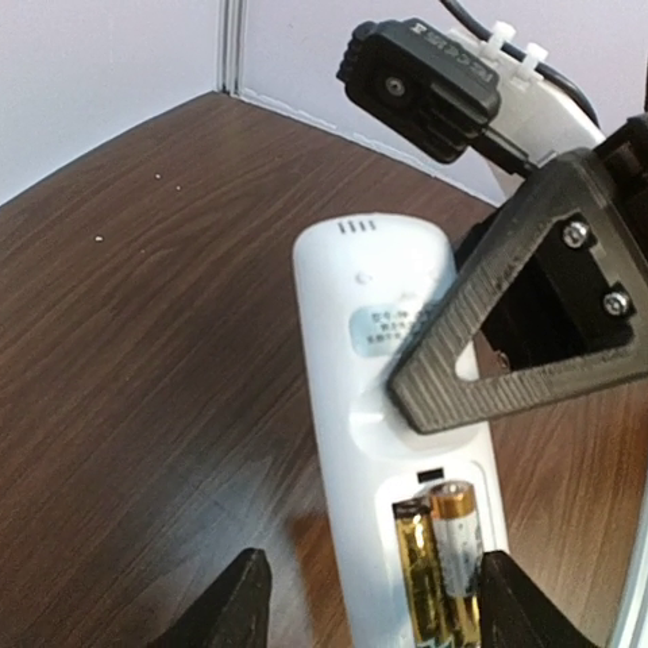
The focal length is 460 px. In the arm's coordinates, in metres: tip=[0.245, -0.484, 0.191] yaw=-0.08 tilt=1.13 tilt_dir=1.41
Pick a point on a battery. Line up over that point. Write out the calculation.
Battery: at (419, 556)
Spot straight below the gripper: (372, 575)
Error right in the picture ≈ 0.010 m
Error up in the picture ≈ 0.004 m
Picture right, in the arm's axes = (cos(yaw), sin(yaw)) = (cos(-0.08), sin(-0.08)) = (0.997, -0.080)
Picture up, in the arm's axes = (-sin(yaw), cos(yaw)) = (0.080, 0.997)
Move = error right × picture right + error up × picture up = 0.010 × (0.997, -0.080) + 0.004 × (0.080, 0.997) = (0.010, 0.003) m
Target = tip + move = (0.245, -0.484) + (0.010, 0.003) = (0.255, -0.481) m
Distance to move = √(0.010² + 0.003²) = 0.010 m
Lined up before the move (within 0.02 m)? 0.010 < 0.02, so yes
